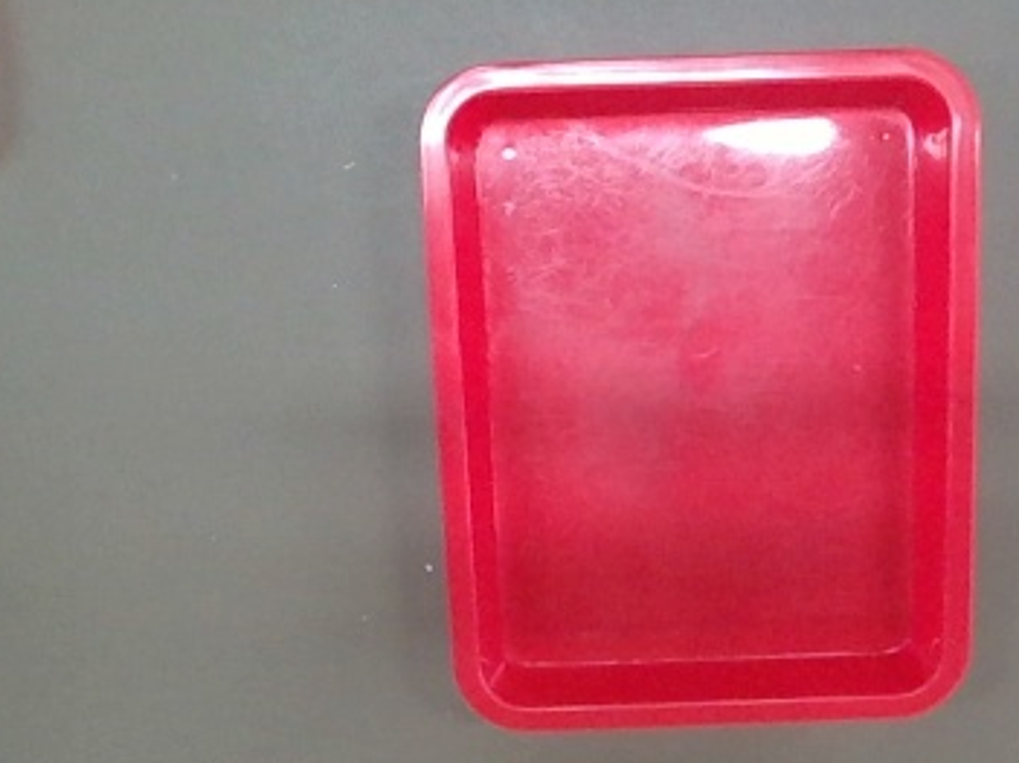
(1) What does the tray located at <704, 265> measure across?
A) 265 millimetres
B) 1240 millimetres
C) 573 millimetres
Solution: A
(2) Can you tell how far the tray located at <704, 265> is from the camera?
A) 892 millimetres
B) 1404 millimetres
C) 567 millimetres
Solution: C
